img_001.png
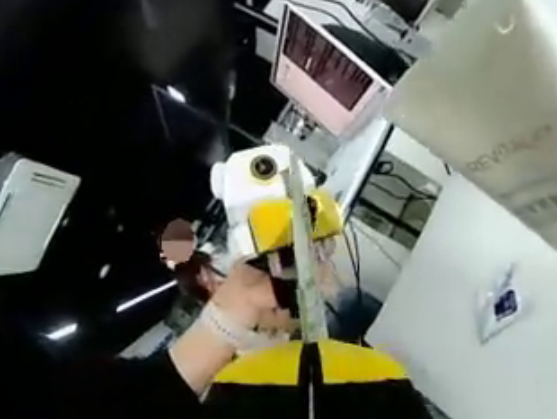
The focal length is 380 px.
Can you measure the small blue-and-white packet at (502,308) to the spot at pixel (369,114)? Looks like 19.2 in.
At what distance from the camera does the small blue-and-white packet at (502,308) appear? The camera is 10.2 in from the small blue-and-white packet at (502,308).
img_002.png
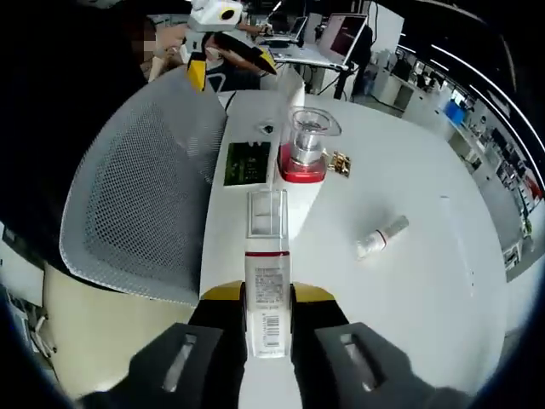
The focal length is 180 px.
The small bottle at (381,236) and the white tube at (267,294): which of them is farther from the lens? I think the small bottle.
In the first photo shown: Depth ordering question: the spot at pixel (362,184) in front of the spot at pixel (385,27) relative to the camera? yes
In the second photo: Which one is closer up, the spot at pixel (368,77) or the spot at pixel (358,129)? The spot at pixel (358,129) is in front.
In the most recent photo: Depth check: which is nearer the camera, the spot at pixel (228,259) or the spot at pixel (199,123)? the spot at pixel (228,259)
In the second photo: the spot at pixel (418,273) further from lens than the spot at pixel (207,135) no
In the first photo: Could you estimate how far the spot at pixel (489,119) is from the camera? The spot at pixel (489,119) sits about 2.5 in away.
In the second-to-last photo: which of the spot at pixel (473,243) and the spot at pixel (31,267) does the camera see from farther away The spot at pixel (31,267) is farther.
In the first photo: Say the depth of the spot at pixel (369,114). The spot at pixel (369,114) sits about 26.5 in away.
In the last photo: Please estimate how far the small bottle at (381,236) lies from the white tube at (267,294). It's about 7.9 in.
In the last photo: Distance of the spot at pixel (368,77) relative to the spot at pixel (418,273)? Estimated: 154.1 in.
